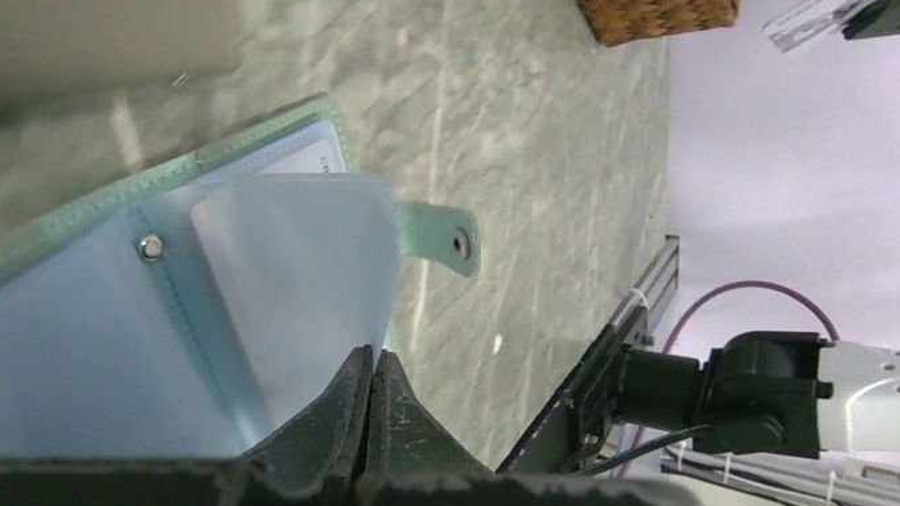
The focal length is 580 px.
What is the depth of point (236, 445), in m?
0.160
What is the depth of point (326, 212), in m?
0.140
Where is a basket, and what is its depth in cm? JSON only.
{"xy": [642, 2], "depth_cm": 33.6}
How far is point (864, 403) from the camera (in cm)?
36.7
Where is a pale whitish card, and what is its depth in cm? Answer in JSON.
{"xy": [814, 20], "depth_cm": 17.8}
